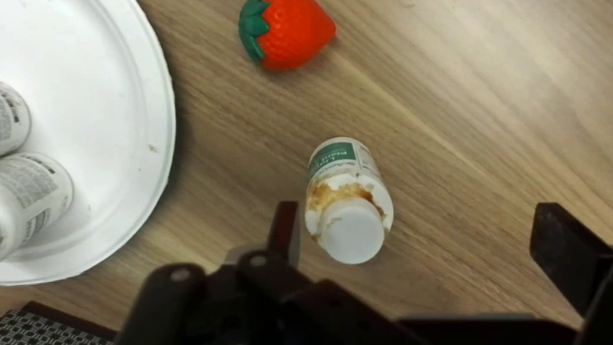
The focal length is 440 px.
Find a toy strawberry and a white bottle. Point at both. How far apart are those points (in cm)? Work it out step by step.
Toy strawberry: pixel (294, 27), depth ≈ 21.2 cm
White bottle: pixel (336, 170), depth ≈ 20.8 cm
Difference across the image ≈ 7.2 cm
Depth difference = 21.2 - 20.8 = 0.4 cm
Total distance = √(difference across the image² + depth difference²) = √(7.2² + 0.4²) = 7.2 cm
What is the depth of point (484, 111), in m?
0.270
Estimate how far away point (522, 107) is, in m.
0.270
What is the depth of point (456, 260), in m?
0.297
